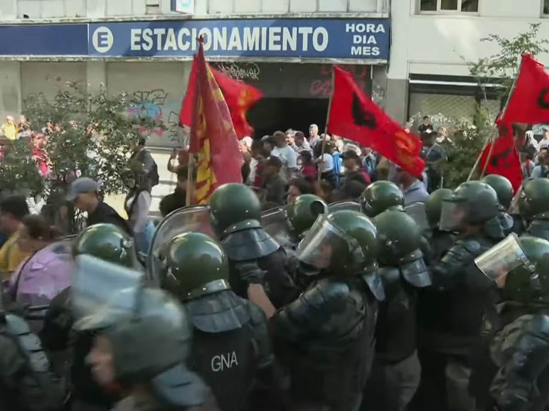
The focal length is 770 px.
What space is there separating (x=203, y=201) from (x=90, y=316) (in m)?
4.07

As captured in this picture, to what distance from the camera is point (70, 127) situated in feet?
25.4

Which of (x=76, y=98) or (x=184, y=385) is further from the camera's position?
(x=76, y=98)

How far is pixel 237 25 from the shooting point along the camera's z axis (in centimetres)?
2138

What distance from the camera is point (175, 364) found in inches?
81.7

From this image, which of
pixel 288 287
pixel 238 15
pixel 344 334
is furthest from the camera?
pixel 238 15

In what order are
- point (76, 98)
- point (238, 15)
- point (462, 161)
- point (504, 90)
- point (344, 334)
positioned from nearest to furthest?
point (344, 334) → point (76, 98) → point (462, 161) → point (504, 90) → point (238, 15)

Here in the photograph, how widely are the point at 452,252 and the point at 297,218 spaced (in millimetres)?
1001

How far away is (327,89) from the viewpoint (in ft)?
67.1

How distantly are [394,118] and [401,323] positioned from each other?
15.6m

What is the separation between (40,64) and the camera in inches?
977

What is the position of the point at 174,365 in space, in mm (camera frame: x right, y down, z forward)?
(-269, 433, 2080)

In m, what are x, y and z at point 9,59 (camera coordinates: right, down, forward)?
(-8.54, -4.72, 24.88)

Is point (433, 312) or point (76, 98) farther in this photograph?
point (76, 98)

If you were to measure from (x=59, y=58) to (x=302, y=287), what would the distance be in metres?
21.6

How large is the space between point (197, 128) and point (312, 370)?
3252mm

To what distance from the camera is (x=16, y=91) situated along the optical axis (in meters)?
24.9

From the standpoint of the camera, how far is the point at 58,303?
3.40 meters

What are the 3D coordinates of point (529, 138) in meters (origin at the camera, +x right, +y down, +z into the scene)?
(4.55, -1.20, 13.76)

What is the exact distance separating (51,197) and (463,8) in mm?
13897

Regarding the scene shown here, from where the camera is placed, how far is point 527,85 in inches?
287

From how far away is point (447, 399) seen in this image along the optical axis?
470 cm

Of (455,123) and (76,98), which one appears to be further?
(455,123)
